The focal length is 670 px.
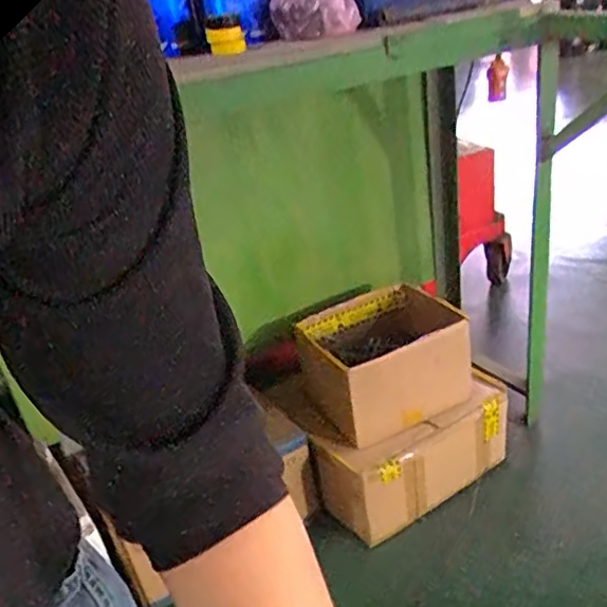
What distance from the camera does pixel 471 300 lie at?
219.0cm

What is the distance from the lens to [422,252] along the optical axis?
1.67 meters

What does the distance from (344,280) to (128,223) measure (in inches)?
57.72

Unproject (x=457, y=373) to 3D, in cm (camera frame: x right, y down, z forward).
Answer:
(33.3, 15.2, 142.9)

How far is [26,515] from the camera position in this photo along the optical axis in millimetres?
377

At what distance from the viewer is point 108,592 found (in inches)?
16.08

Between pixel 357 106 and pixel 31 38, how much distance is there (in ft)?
4.39

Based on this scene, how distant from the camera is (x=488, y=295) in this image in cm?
210.8

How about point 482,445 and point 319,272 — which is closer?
point 482,445

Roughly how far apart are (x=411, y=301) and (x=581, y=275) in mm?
1374

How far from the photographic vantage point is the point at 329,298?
1.77m

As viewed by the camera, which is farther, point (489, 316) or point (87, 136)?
point (489, 316)

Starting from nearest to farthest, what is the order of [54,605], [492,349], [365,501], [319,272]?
[54,605]
[365,501]
[319,272]
[492,349]

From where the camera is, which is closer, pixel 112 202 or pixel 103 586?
pixel 112 202

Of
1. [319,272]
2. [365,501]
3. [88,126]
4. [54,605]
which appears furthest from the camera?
[319,272]

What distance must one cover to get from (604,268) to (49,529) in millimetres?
2433

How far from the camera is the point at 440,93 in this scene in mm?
1411

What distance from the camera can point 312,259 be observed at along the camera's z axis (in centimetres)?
173.1

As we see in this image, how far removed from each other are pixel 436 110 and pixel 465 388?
1.953 ft

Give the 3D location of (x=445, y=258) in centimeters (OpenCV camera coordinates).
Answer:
(34.9, -11.0, 163.9)

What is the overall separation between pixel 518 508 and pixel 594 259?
143.0 centimetres

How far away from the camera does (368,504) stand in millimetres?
1335

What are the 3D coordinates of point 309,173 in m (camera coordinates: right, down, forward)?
(0.016, -0.312, 1.656)
